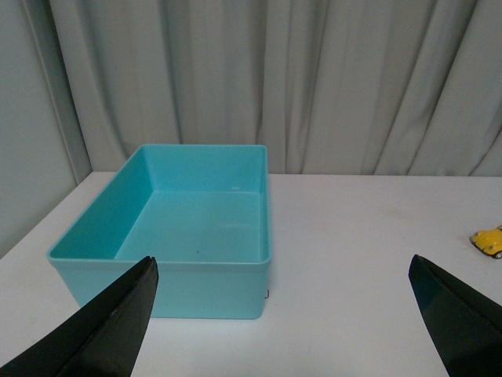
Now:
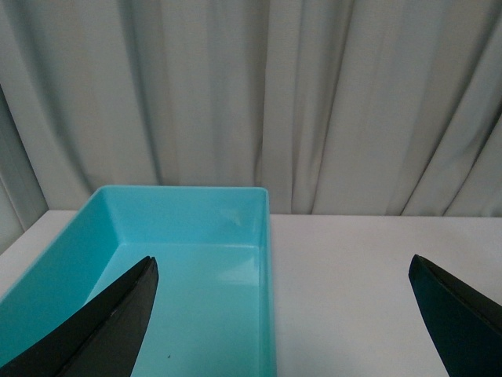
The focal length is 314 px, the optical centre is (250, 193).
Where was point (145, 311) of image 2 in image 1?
on the gripper
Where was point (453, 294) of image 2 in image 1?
on the gripper
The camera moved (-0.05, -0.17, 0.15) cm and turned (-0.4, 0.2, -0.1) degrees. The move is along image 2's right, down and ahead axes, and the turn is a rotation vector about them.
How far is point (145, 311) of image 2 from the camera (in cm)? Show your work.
Same point in image 1: it moves with the camera, so can't triangulate
Depth ≈ 9.1 cm
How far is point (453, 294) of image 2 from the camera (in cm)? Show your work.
Same point in image 1: it moves with the camera, so can't triangulate
Depth ≈ 8.1 cm
